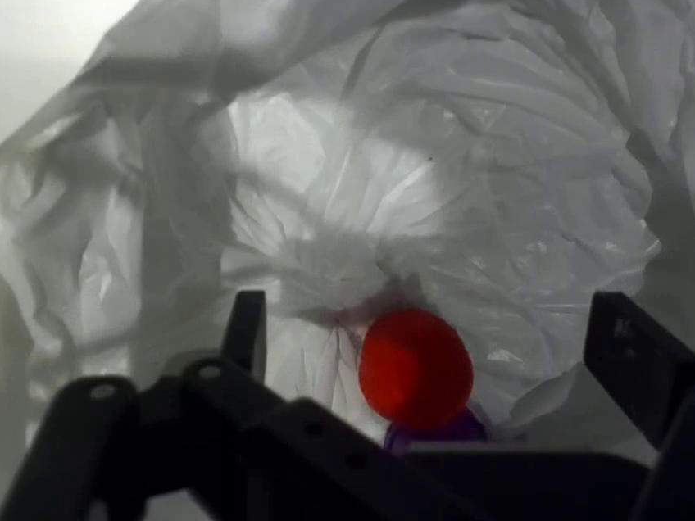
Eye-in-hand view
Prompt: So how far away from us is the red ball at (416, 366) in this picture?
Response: 21.8 centimeters

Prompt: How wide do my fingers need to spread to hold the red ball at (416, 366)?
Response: 4.4 centimeters

